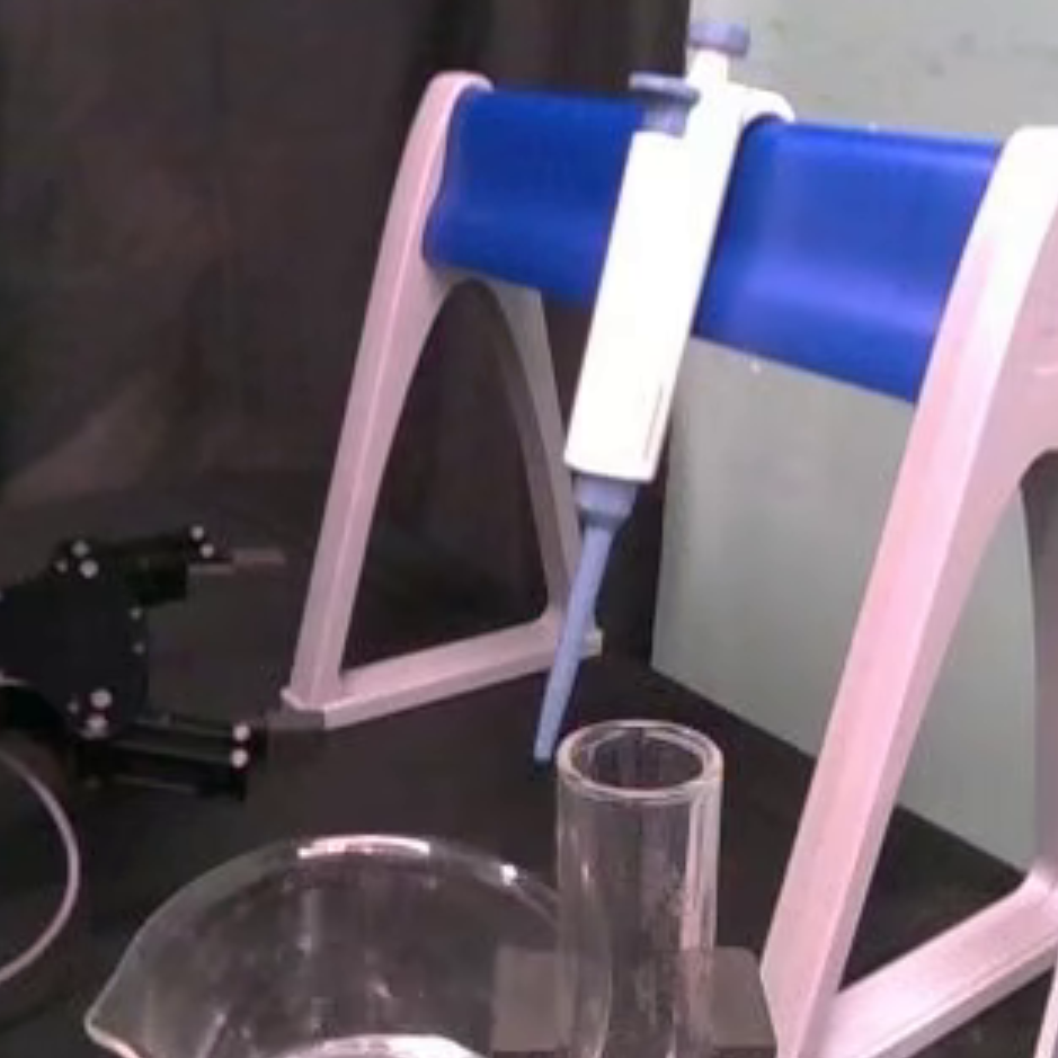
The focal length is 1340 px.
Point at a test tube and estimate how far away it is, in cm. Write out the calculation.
Pixel: (630, 1039)
Edge pixels: (562, 992), (701, 992)
Size in the image = 701 - 562 = 139 px
True size ≈ 1.5 cm
Depth = focal length * true size / size in the image = 1340 * 1.5 / 139 = 14.5 cm
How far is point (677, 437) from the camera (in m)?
1.054
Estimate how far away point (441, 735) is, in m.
0.604
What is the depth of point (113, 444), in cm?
87.4
